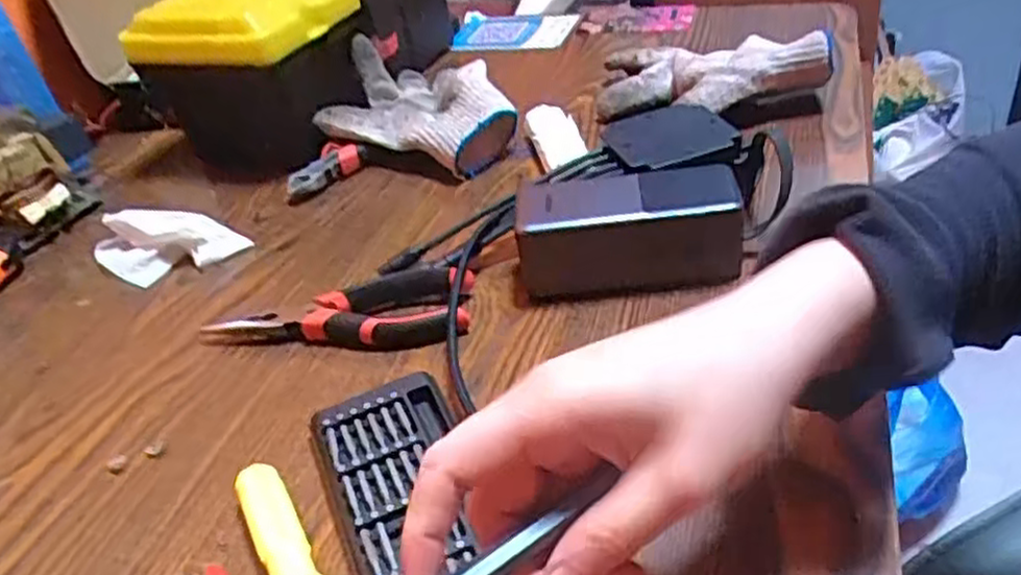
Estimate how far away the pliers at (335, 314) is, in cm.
47.1
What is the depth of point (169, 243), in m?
0.542
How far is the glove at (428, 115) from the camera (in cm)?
61.6
